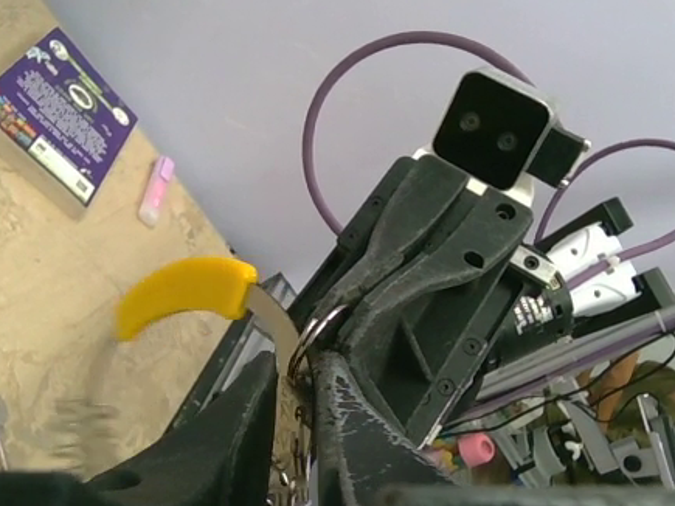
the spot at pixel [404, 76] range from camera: 72 centimeters
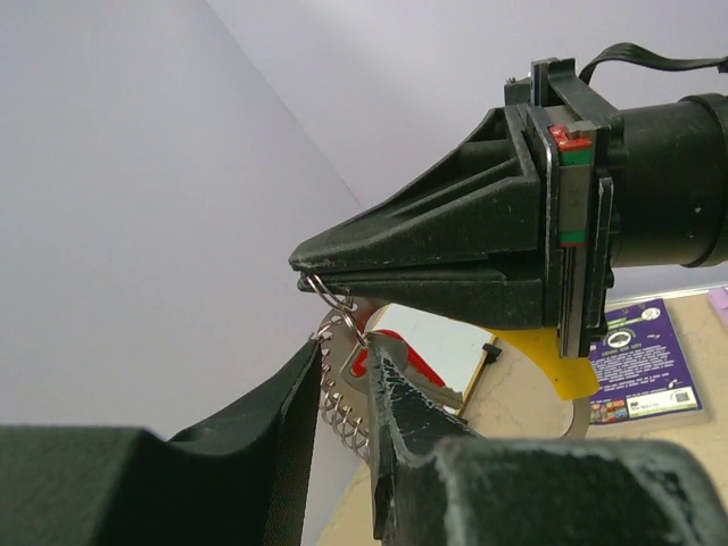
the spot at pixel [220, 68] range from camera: 76 centimeters
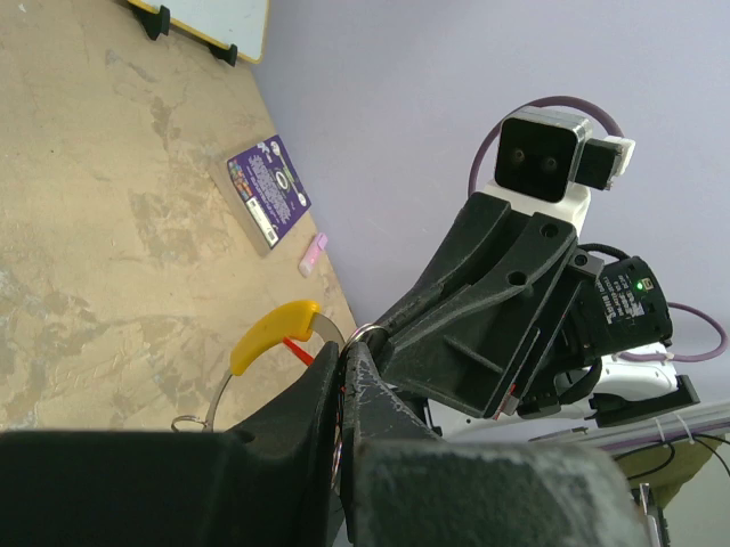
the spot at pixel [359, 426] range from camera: 8 centimeters
